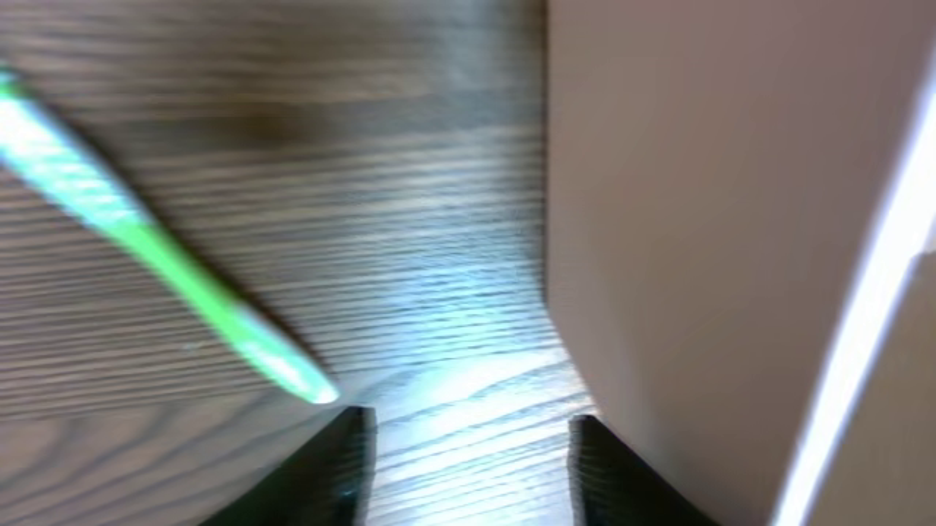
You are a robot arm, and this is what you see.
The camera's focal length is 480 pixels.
From the fingertips, how far forward (along the gripper axis) is the green toothbrush, in cm? 3.8
If you want to line up with the green toothbrush, is it a left or a right move? left
